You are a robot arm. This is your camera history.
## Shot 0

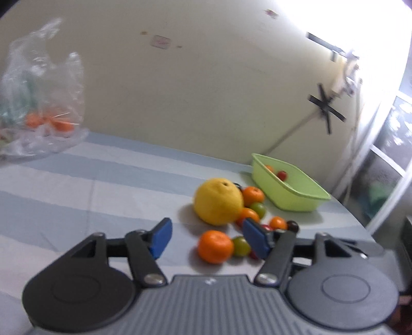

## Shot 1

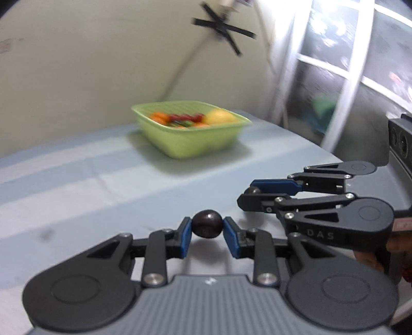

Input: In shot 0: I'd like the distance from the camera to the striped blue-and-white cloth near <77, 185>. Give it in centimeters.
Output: 20.7
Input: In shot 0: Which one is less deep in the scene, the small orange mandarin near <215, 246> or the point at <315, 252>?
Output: point at <315, 252>
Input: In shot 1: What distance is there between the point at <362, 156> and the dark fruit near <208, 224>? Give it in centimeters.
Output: 55.1
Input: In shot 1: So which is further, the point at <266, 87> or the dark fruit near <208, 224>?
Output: point at <266, 87>
